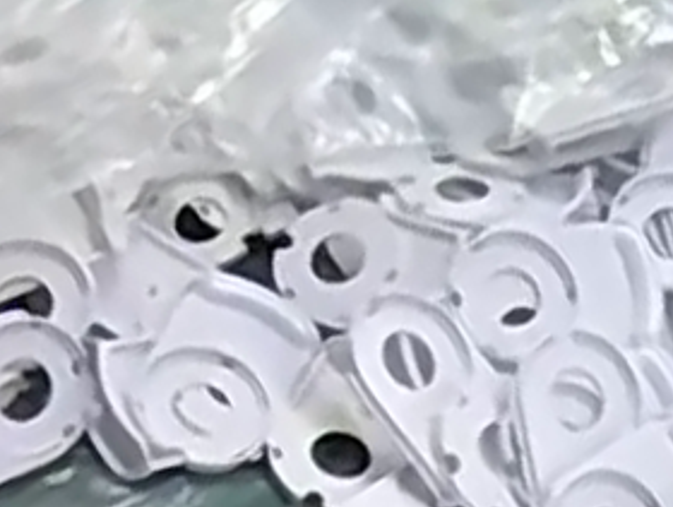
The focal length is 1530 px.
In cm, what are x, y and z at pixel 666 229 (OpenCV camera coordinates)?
(13.9, -1.0, 64.0)

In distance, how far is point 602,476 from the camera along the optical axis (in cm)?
54.9

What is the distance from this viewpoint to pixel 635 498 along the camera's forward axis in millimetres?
551

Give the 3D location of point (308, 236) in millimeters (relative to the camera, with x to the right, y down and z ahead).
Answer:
(-12, -7, 649)

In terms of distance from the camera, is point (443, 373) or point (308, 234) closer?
point (443, 373)

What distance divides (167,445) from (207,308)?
0.066 m

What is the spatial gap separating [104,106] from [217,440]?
0.444 ft

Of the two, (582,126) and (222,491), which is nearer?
(222,491)

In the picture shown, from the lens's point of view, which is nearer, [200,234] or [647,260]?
[647,260]

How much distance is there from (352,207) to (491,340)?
9.0 cm

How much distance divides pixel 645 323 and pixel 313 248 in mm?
142

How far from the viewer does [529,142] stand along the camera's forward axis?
64.6 centimetres

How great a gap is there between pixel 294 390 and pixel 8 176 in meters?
0.138

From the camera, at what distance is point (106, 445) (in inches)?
22.94

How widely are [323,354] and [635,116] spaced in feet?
0.563

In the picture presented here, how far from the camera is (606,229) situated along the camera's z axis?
0.618 m

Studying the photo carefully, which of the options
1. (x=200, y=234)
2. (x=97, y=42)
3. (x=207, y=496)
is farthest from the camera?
(x=200, y=234)

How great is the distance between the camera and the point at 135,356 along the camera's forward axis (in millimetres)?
597

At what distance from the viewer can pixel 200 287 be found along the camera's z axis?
62.1 cm

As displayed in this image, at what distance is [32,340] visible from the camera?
0.574 m

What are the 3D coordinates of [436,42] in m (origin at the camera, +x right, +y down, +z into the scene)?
(0.045, -0.096, 0.703)

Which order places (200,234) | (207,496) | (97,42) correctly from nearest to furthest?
1. (207,496)
2. (97,42)
3. (200,234)

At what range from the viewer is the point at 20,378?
575mm
